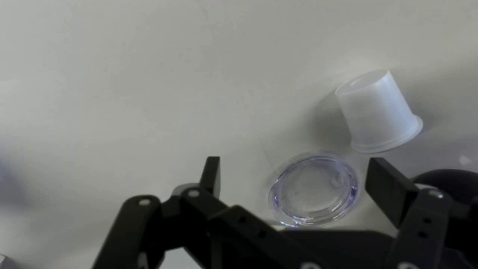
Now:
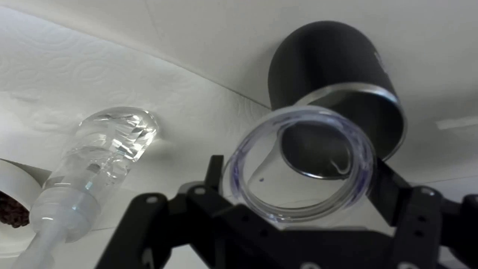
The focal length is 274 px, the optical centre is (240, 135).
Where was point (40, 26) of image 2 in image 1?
hidden
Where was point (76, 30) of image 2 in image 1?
hidden
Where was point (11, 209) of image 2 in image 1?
out of view
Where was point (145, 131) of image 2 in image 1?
out of view
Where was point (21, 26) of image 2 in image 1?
hidden
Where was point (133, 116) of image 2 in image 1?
out of view
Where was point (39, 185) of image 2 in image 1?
out of view
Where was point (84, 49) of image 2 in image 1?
hidden
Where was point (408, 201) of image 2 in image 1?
on the gripper
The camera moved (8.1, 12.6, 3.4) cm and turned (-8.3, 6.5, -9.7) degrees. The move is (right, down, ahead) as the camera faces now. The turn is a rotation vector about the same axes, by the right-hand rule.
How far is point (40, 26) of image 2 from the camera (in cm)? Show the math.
In image 1: hidden, so can't triangulate
Depth by eye ≈ 23.1 cm
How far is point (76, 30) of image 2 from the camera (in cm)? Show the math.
In image 1: hidden, so can't triangulate
Depth by eye ≈ 24.0 cm
